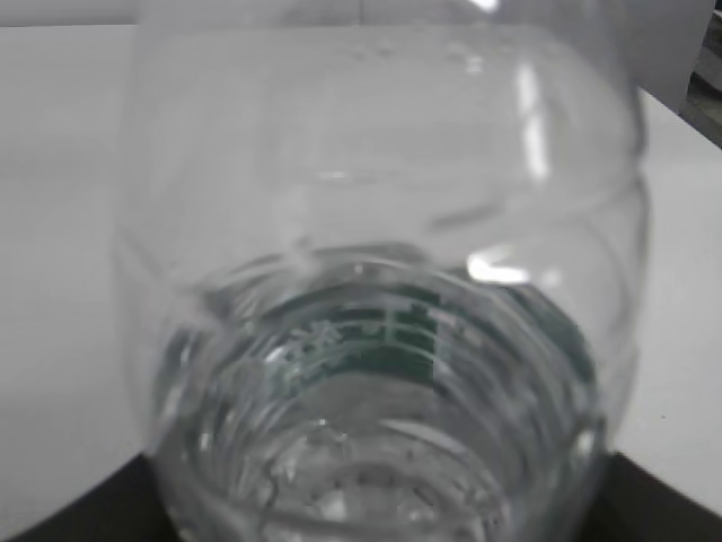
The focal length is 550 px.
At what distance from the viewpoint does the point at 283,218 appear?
0.919ft

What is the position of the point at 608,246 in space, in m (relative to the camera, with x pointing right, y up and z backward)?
(0.114, 0.003, -0.257)

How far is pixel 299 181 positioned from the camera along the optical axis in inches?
12.12

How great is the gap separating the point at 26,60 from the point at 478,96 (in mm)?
354

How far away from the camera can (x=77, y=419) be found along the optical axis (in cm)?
17.7

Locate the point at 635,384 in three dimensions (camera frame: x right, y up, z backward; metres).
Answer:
(0.092, -0.044, -0.187)

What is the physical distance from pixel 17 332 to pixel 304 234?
12.4 centimetres

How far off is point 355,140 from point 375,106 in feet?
0.16

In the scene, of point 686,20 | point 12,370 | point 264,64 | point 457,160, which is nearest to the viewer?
point 12,370

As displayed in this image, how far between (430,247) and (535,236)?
0.05 metres

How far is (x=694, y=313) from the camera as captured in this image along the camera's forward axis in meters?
0.21

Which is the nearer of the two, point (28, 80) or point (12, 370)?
point (12, 370)

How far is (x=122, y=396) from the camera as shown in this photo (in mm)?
184

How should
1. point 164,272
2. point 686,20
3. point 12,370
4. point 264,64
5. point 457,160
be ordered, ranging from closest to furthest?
point 12,370
point 164,272
point 457,160
point 264,64
point 686,20

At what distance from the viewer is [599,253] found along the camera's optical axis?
253mm

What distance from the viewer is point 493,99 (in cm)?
38.9

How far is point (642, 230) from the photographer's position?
0.26 m

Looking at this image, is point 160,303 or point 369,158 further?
point 369,158

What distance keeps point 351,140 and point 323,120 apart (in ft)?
0.10

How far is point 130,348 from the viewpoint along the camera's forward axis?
204 mm

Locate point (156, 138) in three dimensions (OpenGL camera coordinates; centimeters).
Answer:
(-12.4, 6.9, -33.7)

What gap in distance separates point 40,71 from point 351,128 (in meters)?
0.25

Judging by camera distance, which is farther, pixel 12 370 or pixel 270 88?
pixel 270 88
